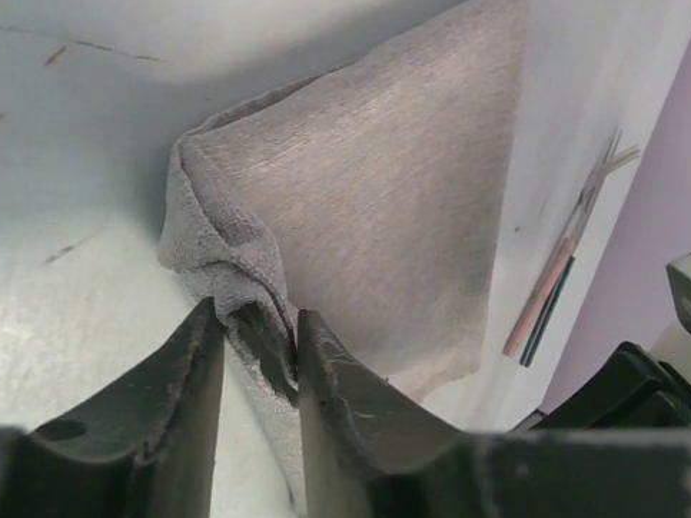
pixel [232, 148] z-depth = 0.170 metres.
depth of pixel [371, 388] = 0.095 metres.
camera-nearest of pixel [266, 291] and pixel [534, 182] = Pixel [266, 291].
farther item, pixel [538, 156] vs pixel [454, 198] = Pixel [538, 156].
